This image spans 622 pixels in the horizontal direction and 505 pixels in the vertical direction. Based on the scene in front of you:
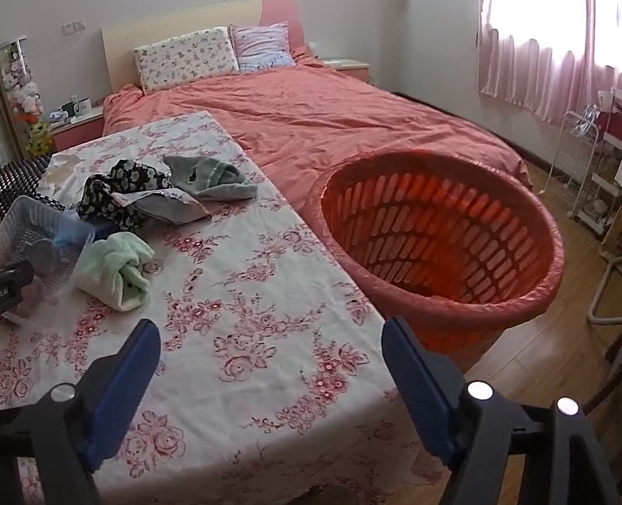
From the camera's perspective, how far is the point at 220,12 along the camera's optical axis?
77.39 inches

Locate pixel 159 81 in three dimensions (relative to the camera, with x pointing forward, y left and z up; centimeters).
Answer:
(186.6, 96.8, 112.3)

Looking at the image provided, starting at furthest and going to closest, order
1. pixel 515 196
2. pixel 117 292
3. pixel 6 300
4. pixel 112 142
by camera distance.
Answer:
pixel 112 142, pixel 515 196, pixel 117 292, pixel 6 300

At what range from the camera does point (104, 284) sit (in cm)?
20.9

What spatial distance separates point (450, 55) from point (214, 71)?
78.32 inches

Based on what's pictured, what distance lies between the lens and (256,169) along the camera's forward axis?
1.240 ft

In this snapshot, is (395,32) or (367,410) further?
(395,32)

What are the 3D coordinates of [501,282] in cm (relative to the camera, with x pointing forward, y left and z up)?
(39.9, -25.3, -4.2)

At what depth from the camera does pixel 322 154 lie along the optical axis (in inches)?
38.21

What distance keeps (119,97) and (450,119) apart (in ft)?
6.32

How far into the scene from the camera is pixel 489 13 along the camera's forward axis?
6.058 feet

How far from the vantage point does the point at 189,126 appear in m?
0.51

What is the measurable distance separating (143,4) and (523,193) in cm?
260.6

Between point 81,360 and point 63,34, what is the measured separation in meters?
2.63

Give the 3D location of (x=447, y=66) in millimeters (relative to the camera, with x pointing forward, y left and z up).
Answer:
(2494, -1249, 1595)

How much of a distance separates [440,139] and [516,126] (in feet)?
5.39

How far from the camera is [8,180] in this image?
224mm

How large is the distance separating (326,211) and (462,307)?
0.18 metres

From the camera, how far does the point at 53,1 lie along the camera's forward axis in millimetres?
1351

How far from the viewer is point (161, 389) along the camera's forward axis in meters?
0.17

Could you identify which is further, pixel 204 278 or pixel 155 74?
pixel 155 74

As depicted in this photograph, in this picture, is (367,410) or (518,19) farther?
(518,19)

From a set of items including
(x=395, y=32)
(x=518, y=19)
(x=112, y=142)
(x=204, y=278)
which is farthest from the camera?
(x=395, y=32)
